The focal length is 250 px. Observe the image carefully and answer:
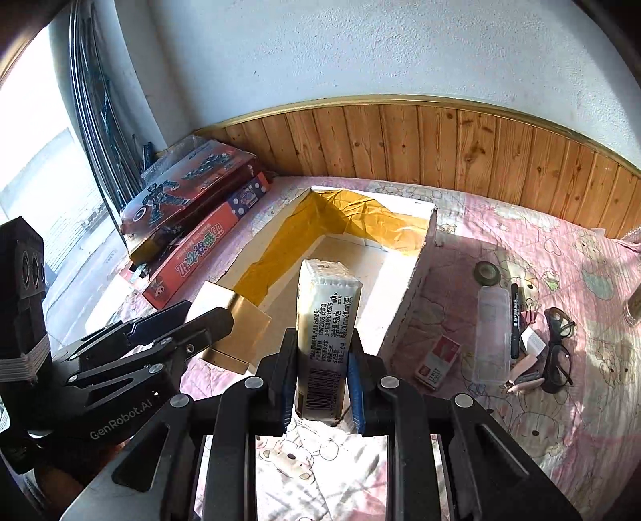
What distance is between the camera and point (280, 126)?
0.626 m

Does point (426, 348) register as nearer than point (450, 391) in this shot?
No

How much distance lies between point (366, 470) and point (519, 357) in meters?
0.249

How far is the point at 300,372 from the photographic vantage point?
102mm

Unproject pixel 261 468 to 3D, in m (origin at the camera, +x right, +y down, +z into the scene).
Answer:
(-0.075, 0.251, 0.235)

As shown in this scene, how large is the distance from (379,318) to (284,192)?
47.6 cm

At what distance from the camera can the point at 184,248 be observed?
507mm

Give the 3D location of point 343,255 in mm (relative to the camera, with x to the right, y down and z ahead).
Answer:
(42, -30, 454)

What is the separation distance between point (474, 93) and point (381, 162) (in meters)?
0.309

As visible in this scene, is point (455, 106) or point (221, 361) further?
point (455, 106)

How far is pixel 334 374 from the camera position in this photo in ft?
0.333

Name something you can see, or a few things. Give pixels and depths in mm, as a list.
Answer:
- cream tissue pack [327,321]: 98 mm
- red pack [439,361]: 274 mm

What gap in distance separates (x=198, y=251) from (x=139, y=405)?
53.6 cm

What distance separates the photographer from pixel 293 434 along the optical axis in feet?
0.868

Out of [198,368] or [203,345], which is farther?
[198,368]

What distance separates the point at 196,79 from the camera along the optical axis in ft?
1.898

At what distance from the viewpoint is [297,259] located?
17.67 inches

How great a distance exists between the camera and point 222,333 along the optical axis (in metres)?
0.139
